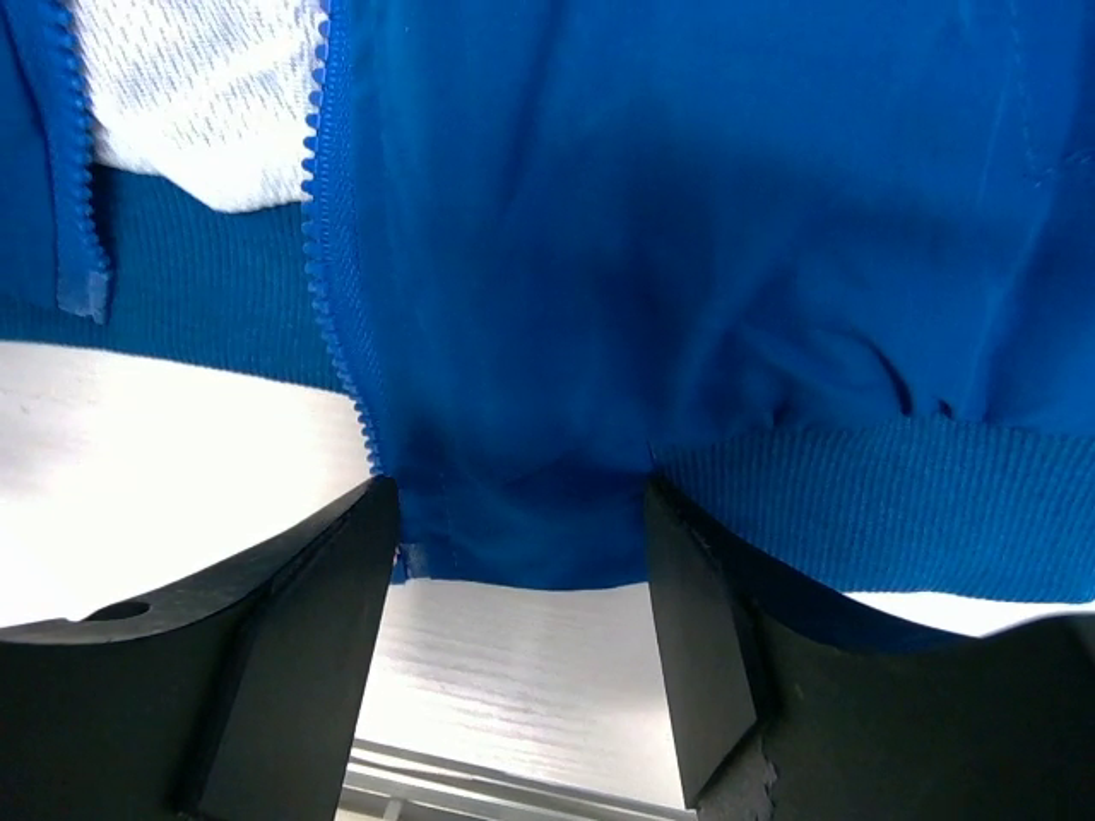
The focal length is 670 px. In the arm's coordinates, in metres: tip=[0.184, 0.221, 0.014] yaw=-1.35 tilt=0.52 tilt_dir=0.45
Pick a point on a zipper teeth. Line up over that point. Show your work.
Zipper teeth: pixel (320, 153)
Going straight down, the gripper lands at: (519, 495)
Error right in the picture ≈ -0.032 m
Error up in the picture ≈ 0.071 m
Picture right, in the arm's axes = (cos(yaw), sin(yaw)) = (cos(-1.35), sin(-1.35)) = (0.219, -0.976)
Picture up, in the arm's axes = (-sin(yaw), cos(yaw)) = (0.976, 0.219)
Move = error right × picture right + error up × picture up = -0.032 × (0.219, -0.976) + 0.071 × (0.976, 0.219) = (0.062, 0.047) m
Target = tip + move = (0.184, 0.221) + (0.062, 0.047) = (0.246, 0.268) m
Length of the move = √(0.062² + 0.047²) = 0.078 m
Lined up already (within 0.02 m)? 0.078 ≥ 0.02, so no
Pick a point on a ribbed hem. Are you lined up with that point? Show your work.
Ribbed hem: pixel (907, 505)
Going straight down, the gripper lands at: (519, 495)
Error right in the picture ≈ 0.082 m
Error up in the picture ≈ 0.004 m
Picture right, in the arm's axes = (cos(yaw), sin(yaw)) = (cos(-1.35), sin(-1.35)) = (0.219, -0.976)
Picture up, in the arm's axes = (-sin(yaw), cos(yaw)) = (0.976, 0.219)
Move = error right × picture right + error up × picture up = 0.082 × (0.219, -0.976) + 0.004 × (0.976, 0.219) = (0.022, -0.079) m
Target = tip + move = (0.184, 0.221) + (0.022, -0.079) = (0.206, 0.142) m
Length of the move = √(0.022² + (-0.079)²) = 0.082 m
Lined up (within 0.02 m)? 0.082 ≥ 0.02, so no
